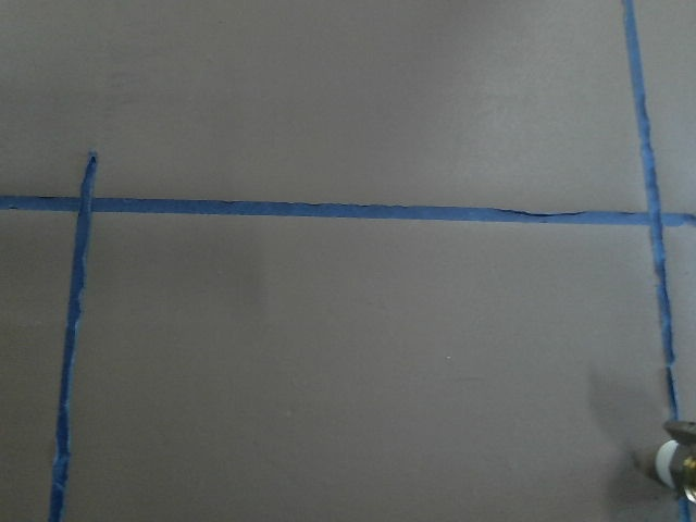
So is the spot at (360, 109) further from the camera than 10 inches, would you say? Answer yes or no. Yes.
the depth at the spot at (634, 24) (inches)? 15.5 inches.
How far off is the spot at (548, 204) from whoever took this picture (inches)? 14.3 inches.
What's the camera's distance to the spot at (480, 62) (inches)? 15.0 inches.
distance from camera to the spot at (240, 237) (inches)? 13.7 inches.
